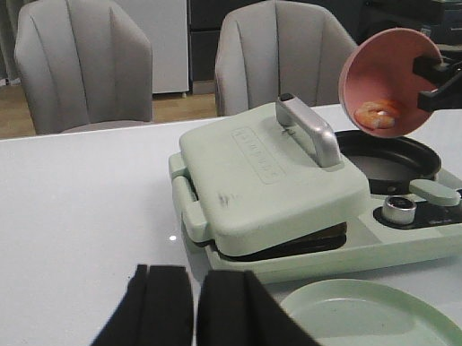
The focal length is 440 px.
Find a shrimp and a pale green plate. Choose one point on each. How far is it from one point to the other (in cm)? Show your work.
Shrimp: pixel (379, 114), depth ≈ 59.3 cm
Pale green plate: pixel (377, 327), depth ≈ 43.1 cm
Difference across the image ≈ 24.7 cm
Depth difference = 59.3 − 43.1 = 16.2 cm
Straight-line distance = √(difference across the image² + depth difference²) = √(24.7² + 16.2²) = 29.5 cm
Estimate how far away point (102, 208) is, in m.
0.645
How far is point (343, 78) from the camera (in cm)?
56.8
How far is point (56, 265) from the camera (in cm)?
53.1
